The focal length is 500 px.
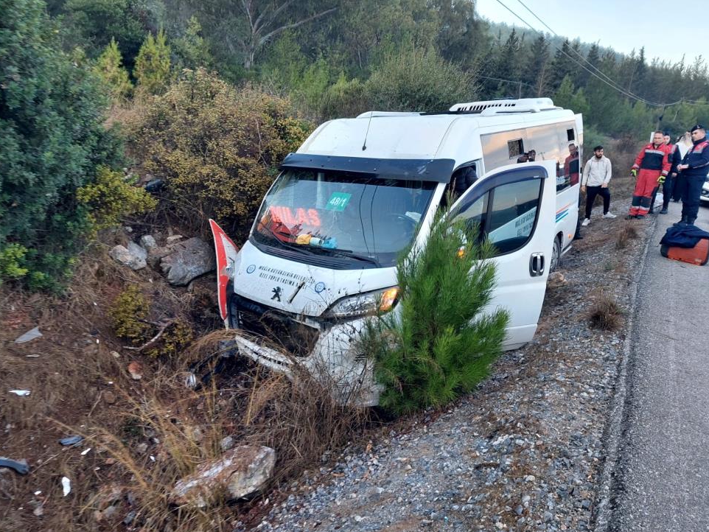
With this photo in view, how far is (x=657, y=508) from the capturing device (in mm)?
3082

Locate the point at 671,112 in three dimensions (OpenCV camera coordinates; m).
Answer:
(30.28, -14.66, 47.80)

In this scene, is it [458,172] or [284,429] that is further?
[458,172]

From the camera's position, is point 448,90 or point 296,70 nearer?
point 448,90

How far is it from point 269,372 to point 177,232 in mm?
3594

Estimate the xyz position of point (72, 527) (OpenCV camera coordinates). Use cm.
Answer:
(-193, 179, 349)

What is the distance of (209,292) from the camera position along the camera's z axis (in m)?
6.48

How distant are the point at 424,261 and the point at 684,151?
12.4 metres

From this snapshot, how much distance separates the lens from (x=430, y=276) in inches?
153

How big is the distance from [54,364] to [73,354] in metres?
0.25

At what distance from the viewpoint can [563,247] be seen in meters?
7.81

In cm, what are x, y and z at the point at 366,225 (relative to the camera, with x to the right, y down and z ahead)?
(11, -38, 474)

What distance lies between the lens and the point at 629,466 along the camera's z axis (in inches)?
135

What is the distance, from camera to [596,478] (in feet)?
10.9

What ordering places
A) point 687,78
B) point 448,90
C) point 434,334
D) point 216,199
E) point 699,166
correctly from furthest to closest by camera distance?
point 687,78
point 448,90
point 699,166
point 216,199
point 434,334

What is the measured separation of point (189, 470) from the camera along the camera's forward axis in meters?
3.80

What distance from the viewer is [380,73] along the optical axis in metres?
15.8

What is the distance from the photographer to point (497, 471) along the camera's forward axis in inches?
137

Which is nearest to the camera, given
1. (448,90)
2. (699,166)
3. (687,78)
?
(699,166)

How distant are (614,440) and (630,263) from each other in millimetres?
4797

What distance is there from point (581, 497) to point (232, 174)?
603 cm

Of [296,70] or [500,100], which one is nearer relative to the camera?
[500,100]

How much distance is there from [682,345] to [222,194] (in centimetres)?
588
